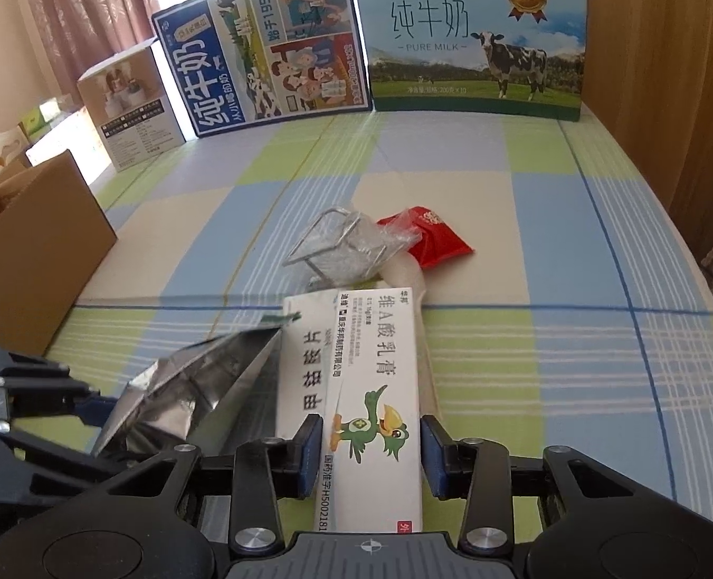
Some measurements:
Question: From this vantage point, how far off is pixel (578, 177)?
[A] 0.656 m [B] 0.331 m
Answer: [B] 0.331 m

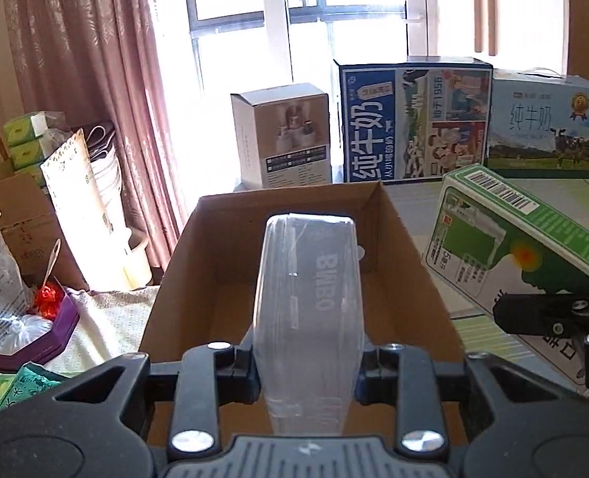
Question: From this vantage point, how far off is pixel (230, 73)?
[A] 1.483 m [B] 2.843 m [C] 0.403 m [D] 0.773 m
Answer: [B] 2.843 m

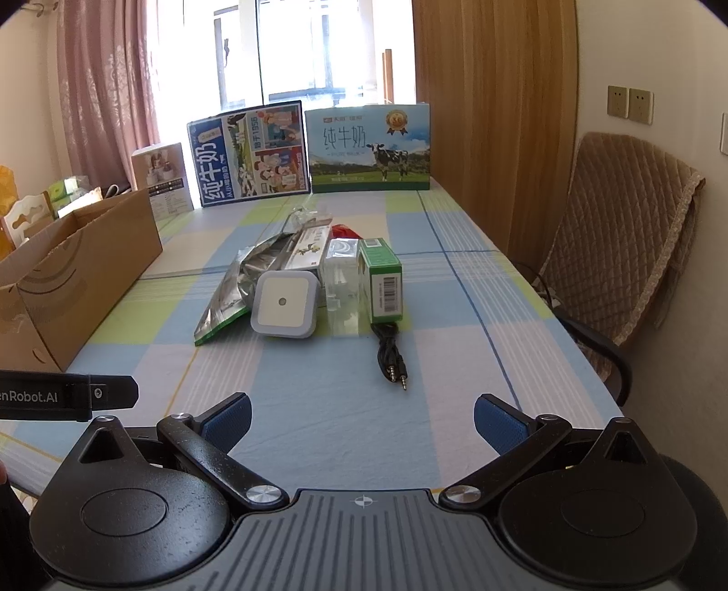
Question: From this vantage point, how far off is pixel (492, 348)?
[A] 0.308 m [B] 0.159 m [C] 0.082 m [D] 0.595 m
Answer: [A] 0.308 m

